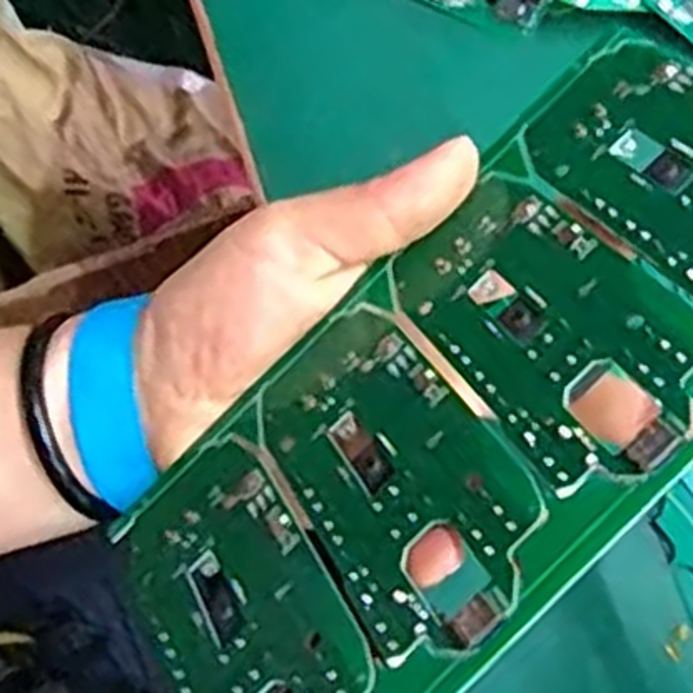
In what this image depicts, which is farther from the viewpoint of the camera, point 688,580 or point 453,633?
point 688,580

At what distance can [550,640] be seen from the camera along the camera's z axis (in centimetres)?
32.6

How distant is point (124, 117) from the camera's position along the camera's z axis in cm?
57.2

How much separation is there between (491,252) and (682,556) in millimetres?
122

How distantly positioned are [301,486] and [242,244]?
64 millimetres

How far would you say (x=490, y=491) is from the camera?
225mm

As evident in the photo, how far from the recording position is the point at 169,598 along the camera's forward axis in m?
0.264

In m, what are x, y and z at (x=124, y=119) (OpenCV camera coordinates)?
(-0.119, -0.123, 0.572)

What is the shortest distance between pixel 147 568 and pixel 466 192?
0.124 metres

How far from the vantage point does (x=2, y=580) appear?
478 millimetres

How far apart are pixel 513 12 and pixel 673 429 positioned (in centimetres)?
20.4

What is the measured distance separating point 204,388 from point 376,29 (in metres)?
0.160

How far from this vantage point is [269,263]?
0.272 meters

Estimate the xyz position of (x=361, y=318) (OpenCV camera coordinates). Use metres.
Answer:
(0.004, -0.008, 0.277)

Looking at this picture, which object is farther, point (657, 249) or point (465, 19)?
point (465, 19)

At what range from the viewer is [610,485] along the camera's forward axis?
0.208 m

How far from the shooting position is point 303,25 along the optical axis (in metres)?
0.379

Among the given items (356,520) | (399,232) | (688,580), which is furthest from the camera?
(688,580)

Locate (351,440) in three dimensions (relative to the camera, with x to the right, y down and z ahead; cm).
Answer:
(0.2, 2.2, 25.6)

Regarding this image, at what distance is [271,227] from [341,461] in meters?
0.063

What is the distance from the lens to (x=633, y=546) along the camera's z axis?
0.323 metres

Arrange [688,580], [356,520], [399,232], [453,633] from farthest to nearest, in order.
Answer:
[688,580] → [399,232] → [356,520] → [453,633]
